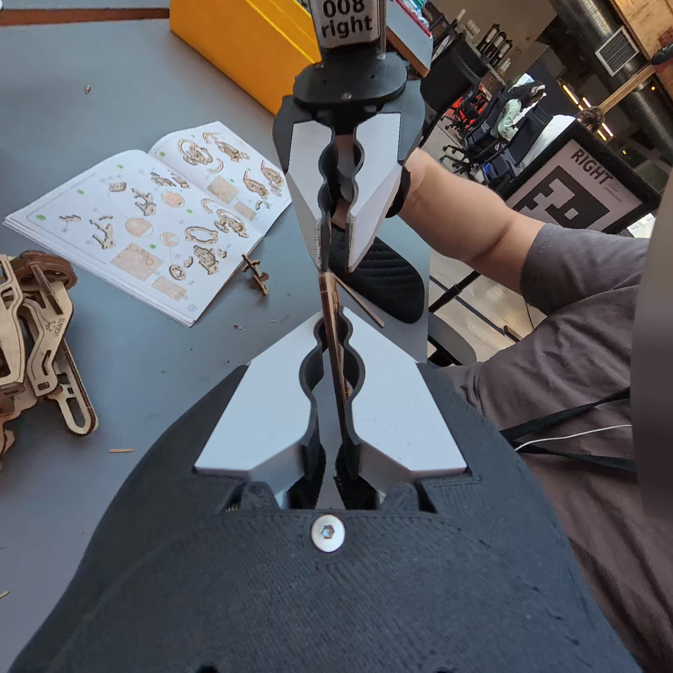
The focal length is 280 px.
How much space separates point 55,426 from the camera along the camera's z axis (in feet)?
0.555

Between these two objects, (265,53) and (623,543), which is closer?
(623,543)

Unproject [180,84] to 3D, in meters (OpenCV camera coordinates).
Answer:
(-0.214, -0.345, 0.387)

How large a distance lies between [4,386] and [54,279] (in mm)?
80

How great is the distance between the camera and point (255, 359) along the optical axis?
9.8 centimetres

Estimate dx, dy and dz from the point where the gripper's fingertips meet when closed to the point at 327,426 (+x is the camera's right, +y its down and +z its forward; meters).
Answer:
(-0.008, 0.101, 0.118)

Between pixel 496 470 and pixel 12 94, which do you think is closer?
pixel 496 470

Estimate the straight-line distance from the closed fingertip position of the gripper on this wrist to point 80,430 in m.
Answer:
0.159

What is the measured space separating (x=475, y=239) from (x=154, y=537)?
46.2 cm

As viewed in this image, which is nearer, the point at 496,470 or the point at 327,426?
the point at 496,470

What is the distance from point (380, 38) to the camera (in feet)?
0.593

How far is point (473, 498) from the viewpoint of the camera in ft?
0.193

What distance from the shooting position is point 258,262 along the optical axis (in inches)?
11.39

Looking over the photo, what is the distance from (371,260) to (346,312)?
312 mm

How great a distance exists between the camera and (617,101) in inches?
191.15

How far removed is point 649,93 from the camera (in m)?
4.963

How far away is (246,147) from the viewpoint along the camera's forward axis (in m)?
0.400

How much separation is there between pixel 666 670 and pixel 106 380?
0.465 meters

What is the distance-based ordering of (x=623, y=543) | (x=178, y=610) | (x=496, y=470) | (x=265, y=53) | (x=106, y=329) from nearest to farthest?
(x=178, y=610) → (x=496, y=470) → (x=106, y=329) → (x=623, y=543) → (x=265, y=53)

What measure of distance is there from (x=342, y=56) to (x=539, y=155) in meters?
0.690

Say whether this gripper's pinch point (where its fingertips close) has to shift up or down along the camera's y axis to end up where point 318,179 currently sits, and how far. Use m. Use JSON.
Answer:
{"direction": "up", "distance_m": 0.072}

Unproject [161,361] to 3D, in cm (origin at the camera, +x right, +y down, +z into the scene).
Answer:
(-13.5, 2.0, 21.7)

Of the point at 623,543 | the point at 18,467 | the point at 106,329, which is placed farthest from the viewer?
the point at 623,543

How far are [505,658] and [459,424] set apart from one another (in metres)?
0.043

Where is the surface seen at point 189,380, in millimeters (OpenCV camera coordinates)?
(-115, 35, 222)

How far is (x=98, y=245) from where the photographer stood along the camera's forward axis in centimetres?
22.7

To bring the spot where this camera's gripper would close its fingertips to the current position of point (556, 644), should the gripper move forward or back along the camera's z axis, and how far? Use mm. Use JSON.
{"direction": "back", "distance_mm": 114}
